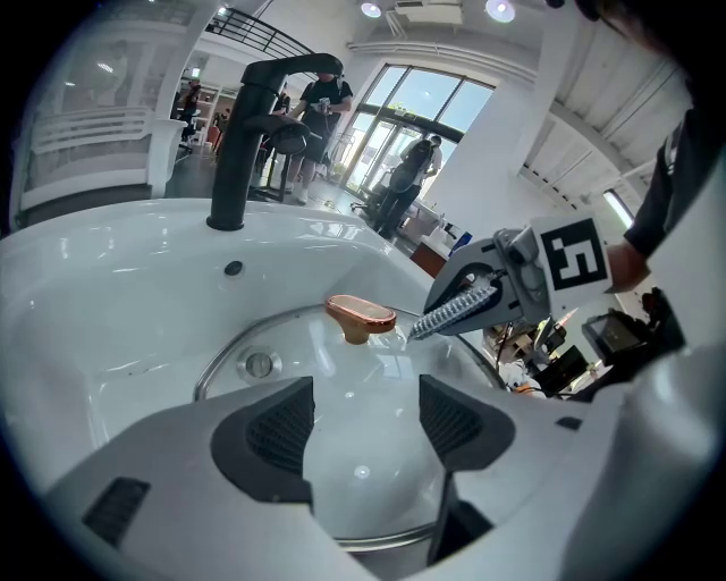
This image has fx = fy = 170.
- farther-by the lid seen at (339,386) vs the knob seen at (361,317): 7.5 cm
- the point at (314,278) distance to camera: 27.8 cm
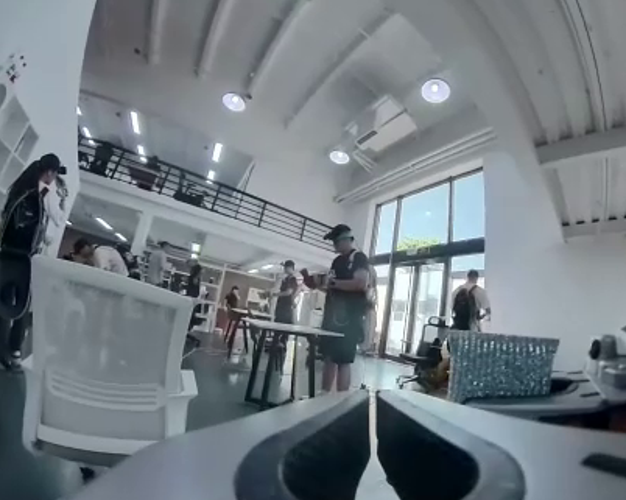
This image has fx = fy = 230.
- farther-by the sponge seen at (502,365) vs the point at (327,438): 5.3 cm
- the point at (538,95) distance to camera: 100.7 cm
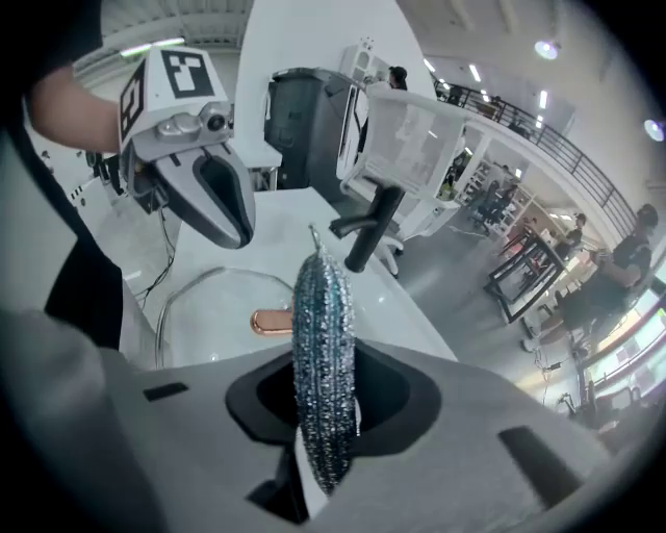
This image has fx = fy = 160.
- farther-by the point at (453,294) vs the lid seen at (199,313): 86.1 cm
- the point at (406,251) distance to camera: 137.2 cm
